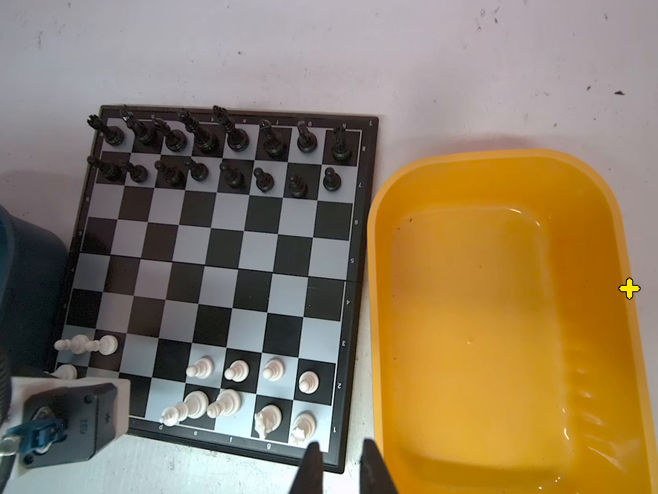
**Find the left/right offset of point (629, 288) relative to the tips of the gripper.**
18.5 centimetres to the right.

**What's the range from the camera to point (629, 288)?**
Its depth is about 19.9 centimetres.

